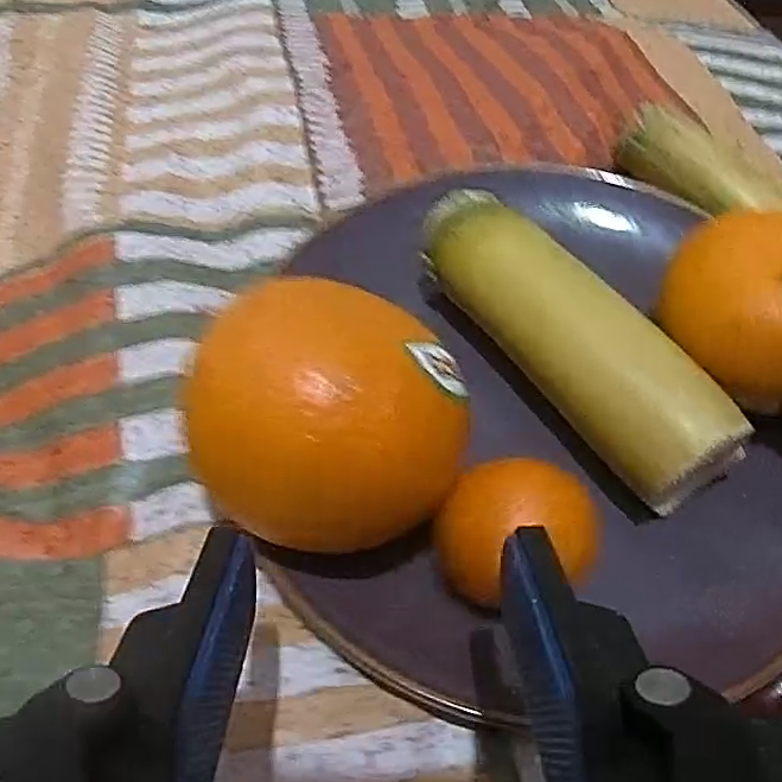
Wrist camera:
Planning a pinch grasp on the orange at pixel (x=330, y=418): how wide is it?
[A] 3.5 centimetres [B] 6.3 centimetres [C] 19.8 centimetres [D] 11.1 centimetres
[B] 6.3 centimetres

For this image, determine the depth of the striped bedspread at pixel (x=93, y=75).
[A] 10.9 centimetres [B] 18.4 centimetres [C] 31.0 centimetres [D] 52.2 centimetres
[C] 31.0 centimetres

how far is the striped bedspread at pixel (x=93, y=75) from the purple plate at pixel (x=725, y=584) in real life
[A] 53.7 centimetres [B] 33.2 centimetres [C] 86.8 centimetres
[B] 33.2 centimetres

